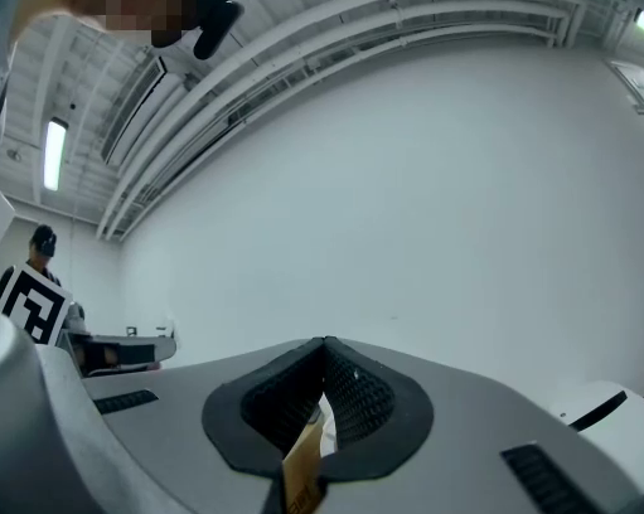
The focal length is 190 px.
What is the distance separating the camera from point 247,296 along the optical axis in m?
0.999

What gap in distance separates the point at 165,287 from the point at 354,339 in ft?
5.444

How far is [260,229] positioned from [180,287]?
0.899 metres

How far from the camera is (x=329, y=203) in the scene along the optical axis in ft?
2.938

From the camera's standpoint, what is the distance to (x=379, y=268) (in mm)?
748

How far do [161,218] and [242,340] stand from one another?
5.729 feet

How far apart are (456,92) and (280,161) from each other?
3.692 feet

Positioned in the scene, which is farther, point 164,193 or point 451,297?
point 164,193

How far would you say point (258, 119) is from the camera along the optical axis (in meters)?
1.305

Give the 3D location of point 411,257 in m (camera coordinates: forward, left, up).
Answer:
(0.704, -0.349, -0.005)

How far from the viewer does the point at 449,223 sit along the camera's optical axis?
66.3 cm

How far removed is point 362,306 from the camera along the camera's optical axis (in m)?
0.751

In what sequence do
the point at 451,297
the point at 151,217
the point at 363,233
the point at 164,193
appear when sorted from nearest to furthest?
the point at 451,297 → the point at 363,233 → the point at 164,193 → the point at 151,217

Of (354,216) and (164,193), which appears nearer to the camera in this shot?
(354,216)

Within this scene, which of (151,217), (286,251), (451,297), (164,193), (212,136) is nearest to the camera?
(451,297)

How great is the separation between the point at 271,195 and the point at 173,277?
1151mm

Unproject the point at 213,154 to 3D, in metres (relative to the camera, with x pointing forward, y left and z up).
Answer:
(1.486, 1.008, 0.944)

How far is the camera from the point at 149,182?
155.9 cm

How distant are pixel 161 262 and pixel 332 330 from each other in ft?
5.759

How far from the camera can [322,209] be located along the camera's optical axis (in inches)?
35.64

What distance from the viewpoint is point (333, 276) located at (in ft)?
2.697

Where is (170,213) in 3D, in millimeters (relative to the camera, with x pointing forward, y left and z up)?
(1617, 1547, 429)

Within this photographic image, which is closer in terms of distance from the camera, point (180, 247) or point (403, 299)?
point (403, 299)
